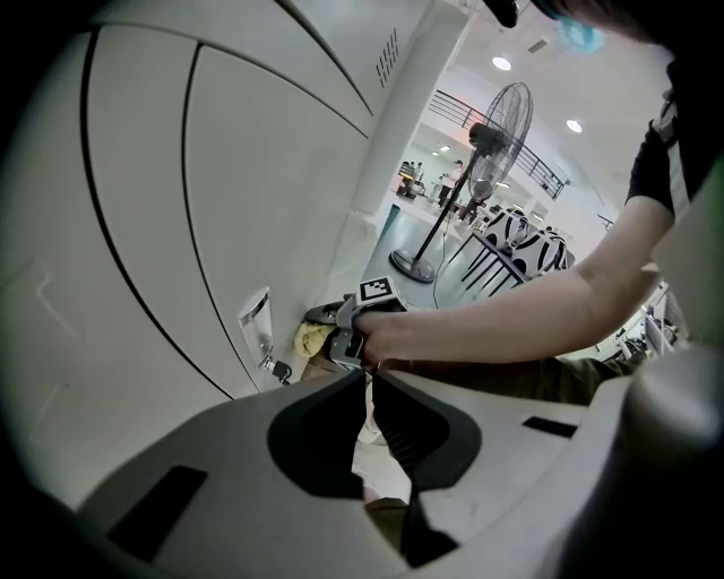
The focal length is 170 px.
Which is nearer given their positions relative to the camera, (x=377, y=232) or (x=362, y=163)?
(x=362, y=163)

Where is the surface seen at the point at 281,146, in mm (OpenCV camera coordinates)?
(-49, -83, 76)

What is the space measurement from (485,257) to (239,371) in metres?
1.822

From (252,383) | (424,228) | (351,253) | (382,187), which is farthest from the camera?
(424,228)

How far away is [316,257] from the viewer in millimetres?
250

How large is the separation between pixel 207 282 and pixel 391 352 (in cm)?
21.2

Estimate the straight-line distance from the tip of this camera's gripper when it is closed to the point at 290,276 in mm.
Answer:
135

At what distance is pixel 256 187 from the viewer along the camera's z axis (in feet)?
0.251

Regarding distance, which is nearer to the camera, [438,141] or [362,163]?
[362,163]

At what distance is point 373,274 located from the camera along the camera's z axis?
3.791 feet

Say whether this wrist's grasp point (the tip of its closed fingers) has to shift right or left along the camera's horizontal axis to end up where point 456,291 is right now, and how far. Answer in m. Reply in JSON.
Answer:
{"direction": "right", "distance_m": 0.776}

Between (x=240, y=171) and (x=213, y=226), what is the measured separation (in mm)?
29

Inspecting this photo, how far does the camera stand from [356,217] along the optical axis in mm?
326

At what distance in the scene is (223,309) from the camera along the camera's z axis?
8.9cm

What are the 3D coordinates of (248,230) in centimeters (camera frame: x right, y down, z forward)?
(-7.0, -3.5, 8.7)

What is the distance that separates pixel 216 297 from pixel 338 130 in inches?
6.70

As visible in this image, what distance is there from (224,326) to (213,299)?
27 mm

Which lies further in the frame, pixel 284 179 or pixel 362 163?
pixel 362 163

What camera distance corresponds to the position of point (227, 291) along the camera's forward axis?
0.089m

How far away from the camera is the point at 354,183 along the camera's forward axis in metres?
0.269

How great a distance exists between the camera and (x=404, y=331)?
0.218m

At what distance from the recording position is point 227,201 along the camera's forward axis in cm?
6.3

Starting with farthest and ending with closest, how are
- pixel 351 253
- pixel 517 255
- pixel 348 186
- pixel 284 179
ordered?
1. pixel 517 255
2. pixel 351 253
3. pixel 348 186
4. pixel 284 179

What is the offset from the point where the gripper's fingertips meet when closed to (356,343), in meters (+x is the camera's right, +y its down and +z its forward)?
(-0.021, 0.028, 0.137)

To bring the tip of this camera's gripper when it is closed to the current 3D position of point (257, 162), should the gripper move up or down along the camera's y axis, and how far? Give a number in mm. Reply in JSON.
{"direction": "up", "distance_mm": 119}

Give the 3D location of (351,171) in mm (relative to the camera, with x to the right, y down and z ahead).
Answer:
(-21, -171, 220)

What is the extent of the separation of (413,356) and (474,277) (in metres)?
1.671
